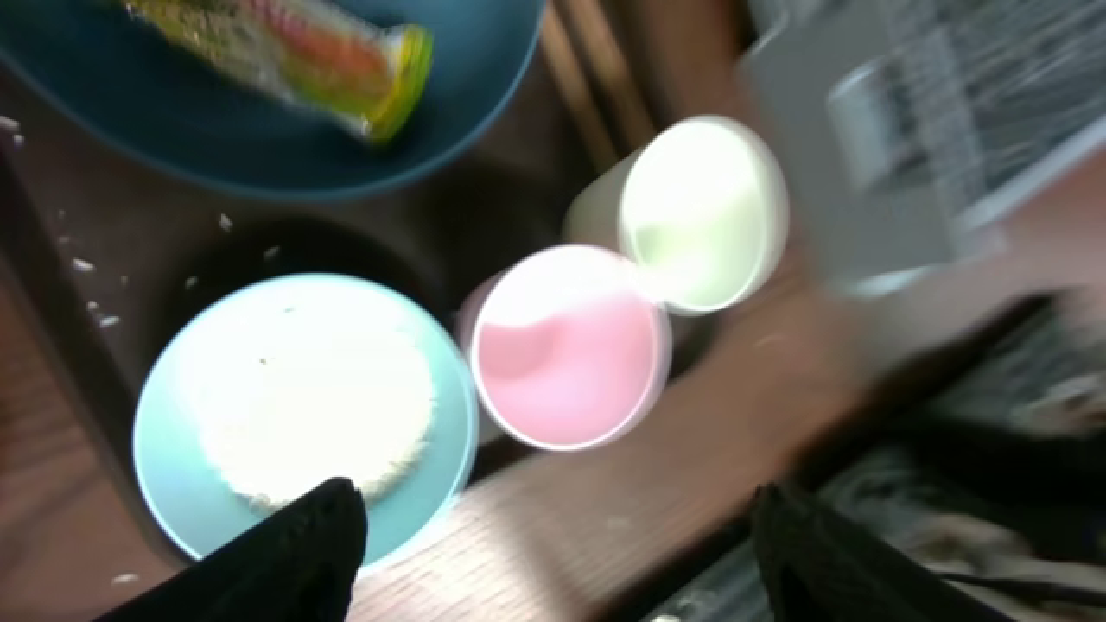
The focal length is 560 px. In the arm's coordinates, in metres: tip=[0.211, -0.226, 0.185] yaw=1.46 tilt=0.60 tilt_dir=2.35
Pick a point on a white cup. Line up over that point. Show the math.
White cup: pixel (685, 208)
Spot straight below the gripper: (401, 384)
Error right in the image ≈ 0.100 m
Error up in the image ≈ 0.076 m
Image right, in the arm's axes = (cos(yaw), sin(yaw)) = (cos(1.46), sin(1.46)) = (0.111, 0.994)
Image up, in the arm's axes = (-sin(yaw), cos(yaw)) = (-0.994, 0.111)
Move = error right × image right + error up × image up = 0.100 × (0.111, 0.994) + 0.076 × (-0.994, 0.111) = (-0.064, 0.108) m
Goal = tip + move = (0.211, -0.226) + (-0.064, 0.108) = (0.147, -0.118) m
Length of the move = √((-0.064)² + 0.108²) = 0.126 m
Lined up to begin with (within 0.02 m)? 0.126 ≥ 0.02, so no
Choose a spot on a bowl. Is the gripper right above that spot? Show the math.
Bowl: pixel (339, 303)
Spot straight below the gripper: (401, 384)
Error right in the image ≈ -0.027 m
Error up in the image ≈ 0.036 m
Image right, in the arm's axes = (cos(yaw), sin(yaw)) = (cos(1.46), sin(1.46)) = (0.111, 0.994)
Image up, in the arm's axes = (-sin(yaw), cos(yaw)) = (-0.994, 0.111)
Move = error right × image right + error up × image up = -0.027 × (0.111, 0.994) + 0.036 × (-0.994, 0.111) = (-0.039, -0.023) m
Goal = tip + move = (0.211, -0.226) + (-0.039, -0.023) = (0.172, -0.249) m
Length of the move = √((-0.039)² + (-0.023)²) = 0.045 m
Lined up (within 0.02 m)? 0.045 ≥ 0.02, so no
